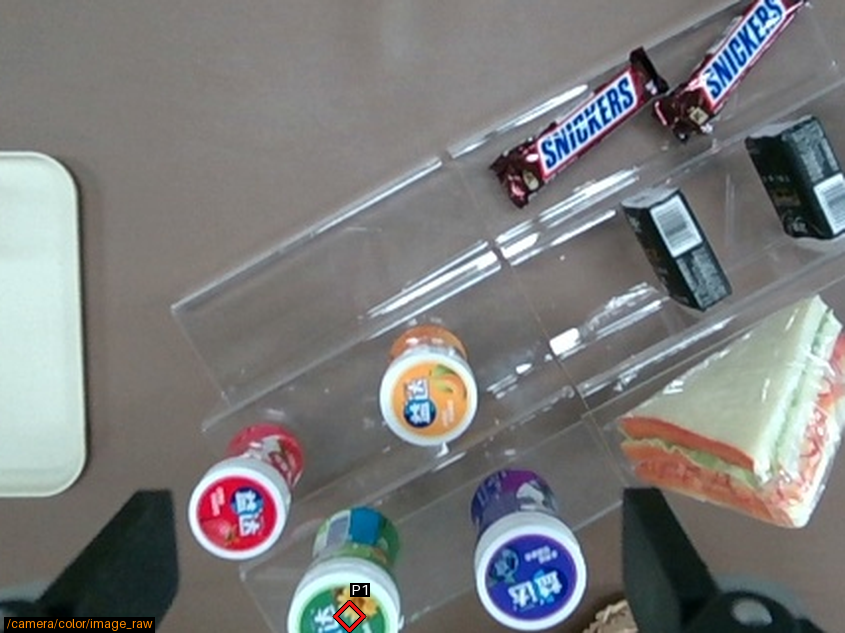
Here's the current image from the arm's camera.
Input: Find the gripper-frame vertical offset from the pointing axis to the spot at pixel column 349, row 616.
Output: Moving 16.3 cm down aligns it.
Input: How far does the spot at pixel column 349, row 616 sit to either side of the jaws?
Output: My estimate is 4.3 cm to the left.
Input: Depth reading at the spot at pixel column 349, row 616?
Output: Somewhere near 37.5 cm.
